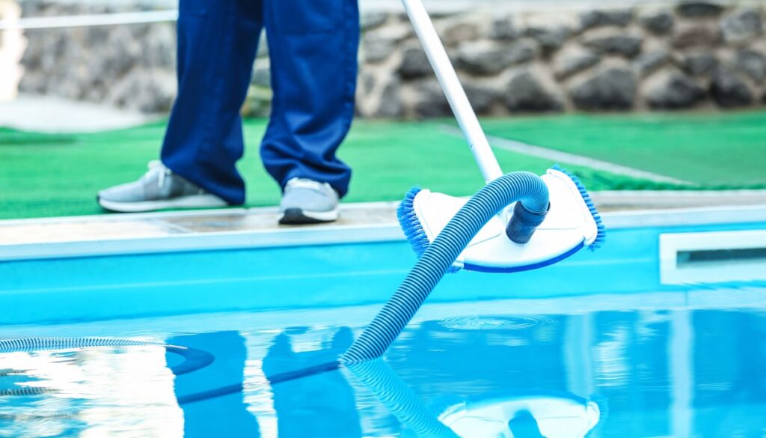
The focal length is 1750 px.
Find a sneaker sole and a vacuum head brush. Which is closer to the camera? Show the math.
Sneaker sole: pixel (164, 204), depth: about 365.7 cm
Vacuum head brush: pixel (493, 238), depth: about 282.6 cm
Depths: 282.6 < 365.7
Closer to the camera: vacuum head brush
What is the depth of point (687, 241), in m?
3.356
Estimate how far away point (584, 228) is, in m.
2.843
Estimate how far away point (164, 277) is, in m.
3.186
